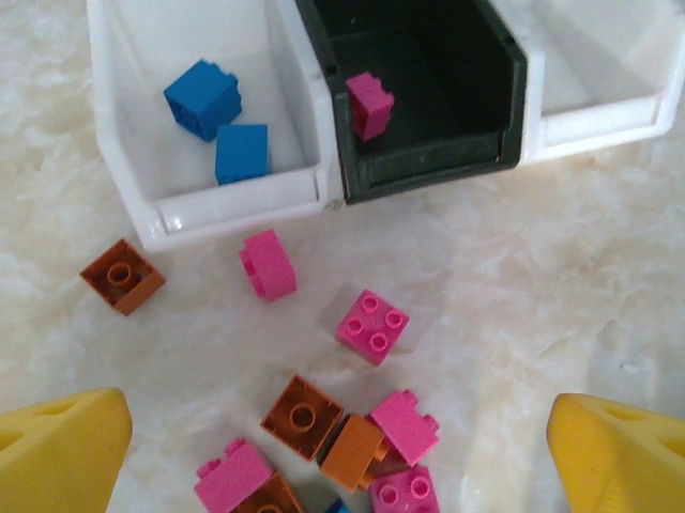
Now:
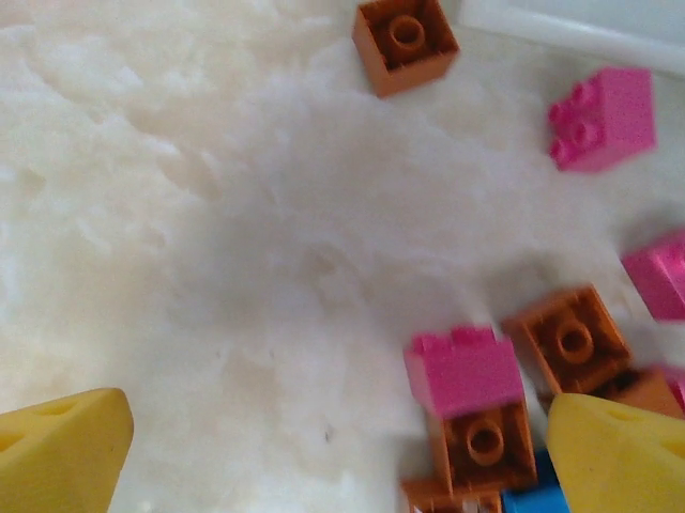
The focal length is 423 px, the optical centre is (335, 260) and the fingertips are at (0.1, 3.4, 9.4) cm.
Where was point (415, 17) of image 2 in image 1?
[123, 261]
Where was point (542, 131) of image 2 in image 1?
[247, 282]
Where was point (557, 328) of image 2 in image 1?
[289, 414]
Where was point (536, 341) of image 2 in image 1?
[271, 432]
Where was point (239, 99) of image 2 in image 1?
[30, 363]
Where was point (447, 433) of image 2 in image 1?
out of view
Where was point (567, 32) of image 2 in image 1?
[214, 231]
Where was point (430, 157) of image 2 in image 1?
[179, 335]
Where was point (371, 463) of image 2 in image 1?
out of view
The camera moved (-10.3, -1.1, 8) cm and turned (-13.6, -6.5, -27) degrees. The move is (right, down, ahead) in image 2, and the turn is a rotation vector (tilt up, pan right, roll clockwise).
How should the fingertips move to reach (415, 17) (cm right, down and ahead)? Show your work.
Same point in image 1: (123, 261)
Lens distortion: small
Without the rotation = (123, 261) rotated by (13.6, 6.5, 27) degrees = (215, 77)
Parallax in x = 215 - 415 = -200 px
Pixels from centre = 215 - 335 = -120 px
Depth = (focal length * move right - pixels from centre * move ahead) / parallax = (423 * (-10.3) - (-120) * 8) / (-200) = (-4356.9 - (-960)) / (-200) = -3396.9 / (-200) = 17.0 cm
Right of the camera: about 3.3 cm
Down from the camera: about -9.9 cm
Offset = (right, down, depth) - fingertips = (3.3, -9.9, 17.0) - (0.1, 3.4, 9.4) = (3.2, -13.3, 7.6) cm
Would the fingertips close on that exact spot? no
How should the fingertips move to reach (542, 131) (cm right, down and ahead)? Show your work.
Same point in image 1: (247, 282)
Lens distortion: small
Without the rotation = (247, 282) rotated by (13.6, 6.5, 27) degrees = (316, 153)
Parallax in x = 316 - 542 = -226 px
Pixels from centre = 316 - 335 = -19 px
Depth = (focal length * move right - pixels from centre * move ahead) / parallax = (423 * (-10.3) - (-19) * 8) / (-226) = (-4356.9 - (-152)) / (-226) = -4204.9 / (-226) = 18.6 cm
Right of the camera = (x - centre x) * depth / focal length = (542 - 335) * 18.6 / 423 = 9.1 cm
Down from the camera = (y - centre y) * depth / focal length = (131 - 260) * 18.6 / 423 = -5.7 cm
Offset = (right, down, depth) - fingertips = (9.1, -5.7, 18.6) - (0.1, 3.4, 9.4) = (9.0, -9.1, 9.2) cm
Would the fingertips close on that exact spot? no
